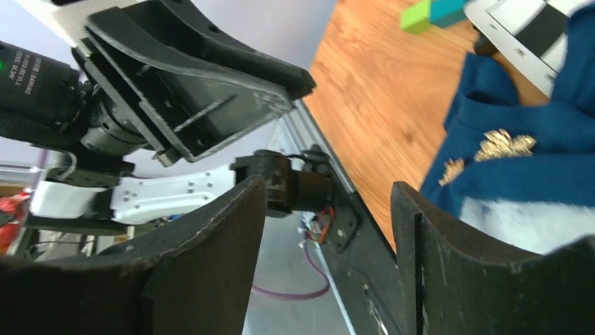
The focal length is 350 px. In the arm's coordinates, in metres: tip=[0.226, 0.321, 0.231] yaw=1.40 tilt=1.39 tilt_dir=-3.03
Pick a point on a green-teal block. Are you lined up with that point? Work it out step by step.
Green-teal block: at (447, 14)
Where the gripper would land if lowered straight down: (527, 214)
Error right in the picture ≈ -0.066 m
Error up in the picture ≈ 0.223 m
Picture right, in the arm's axes = (cos(yaw), sin(yaw)) = (cos(1.40), sin(1.40)) = (0.170, 0.985)
Picture up, in the arm's axes = (-sin(yaw), cos(yaw)) = (-0.985, 0.170)
Move = error right × picture right + error up × picture up = -0.066 × (0.170, 0.985) + 0.223 × (-0.985, 0.170) = (-0.231, -0.027) m
Goal = tip + move = (0.226, 0.321) + (-0.231, -0.027) = (-0.005, 0.294) m
Distance to move = √((-0.231)² + (-0.027)²) = 0.233 m
Lined up (within 0.02 m)? 0.233 ≥ 0.02, so no
